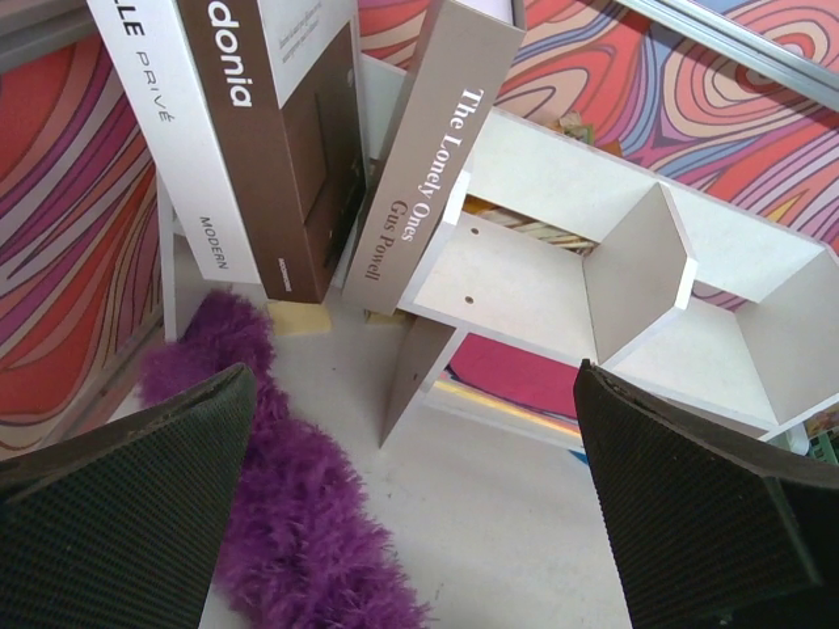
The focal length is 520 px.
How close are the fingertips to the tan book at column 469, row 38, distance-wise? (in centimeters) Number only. 18
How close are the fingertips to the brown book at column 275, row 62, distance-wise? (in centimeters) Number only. 19
